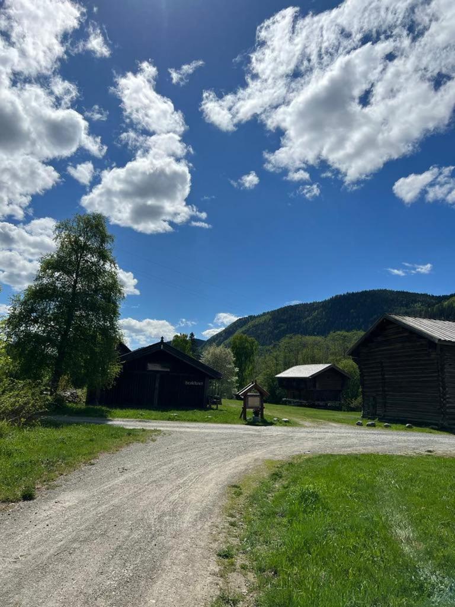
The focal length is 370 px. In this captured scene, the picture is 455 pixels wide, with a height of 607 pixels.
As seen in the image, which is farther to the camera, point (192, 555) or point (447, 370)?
point (447, 370)

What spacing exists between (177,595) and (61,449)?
28.7 ft

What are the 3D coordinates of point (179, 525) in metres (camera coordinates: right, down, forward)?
(-0.84, 3.87, 6.38)

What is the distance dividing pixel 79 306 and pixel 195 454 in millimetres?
17626

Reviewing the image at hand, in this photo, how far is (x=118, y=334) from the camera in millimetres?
27609

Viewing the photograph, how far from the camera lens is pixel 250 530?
6.31 m

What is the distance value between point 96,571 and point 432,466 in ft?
34.3

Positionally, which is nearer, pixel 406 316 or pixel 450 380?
pixel 450 380

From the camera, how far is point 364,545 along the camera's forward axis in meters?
5.59

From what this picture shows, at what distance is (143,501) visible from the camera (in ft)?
24.7

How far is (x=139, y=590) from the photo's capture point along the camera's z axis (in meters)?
4.35

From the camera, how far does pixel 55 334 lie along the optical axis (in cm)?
2577

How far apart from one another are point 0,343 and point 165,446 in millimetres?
7492

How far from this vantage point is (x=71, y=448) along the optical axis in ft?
39.2

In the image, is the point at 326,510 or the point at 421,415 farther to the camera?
the point at 421,415

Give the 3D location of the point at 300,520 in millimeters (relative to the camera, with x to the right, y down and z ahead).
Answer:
(1295, 3843, 6469)

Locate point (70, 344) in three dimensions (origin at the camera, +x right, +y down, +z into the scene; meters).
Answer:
(-11.01, 2.89, 25.67)

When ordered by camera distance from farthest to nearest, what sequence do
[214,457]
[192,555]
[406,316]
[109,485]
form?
[406,316], [214,457], [109,485], [192,555]

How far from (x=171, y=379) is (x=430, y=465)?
939 inches

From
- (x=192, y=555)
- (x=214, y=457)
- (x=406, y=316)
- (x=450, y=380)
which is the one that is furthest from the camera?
(x=406, y=316)

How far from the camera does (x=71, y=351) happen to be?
25.5 m

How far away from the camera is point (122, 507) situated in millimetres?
7152

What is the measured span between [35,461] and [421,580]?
365 inches
